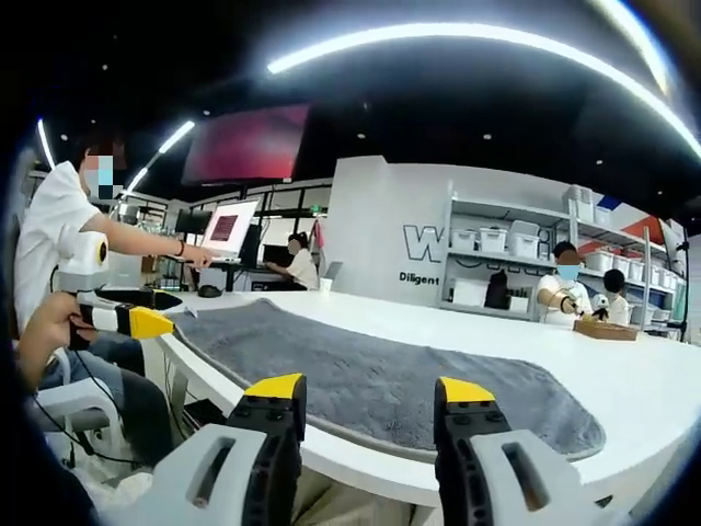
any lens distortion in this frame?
Yes, it's a wide fisheye-style view with curved lines and dark corners.
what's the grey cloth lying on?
the white table
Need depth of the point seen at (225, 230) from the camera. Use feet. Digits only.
3
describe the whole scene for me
It's an indoor workspace with people around a long white table, and a pair of yellow-tipped gripper jaws in the foreground. Another person on the left holds a white and yellow handheld device near the table. Behind them are shelves of white bins, a white wall with lettering and a large wall-mounted screen.
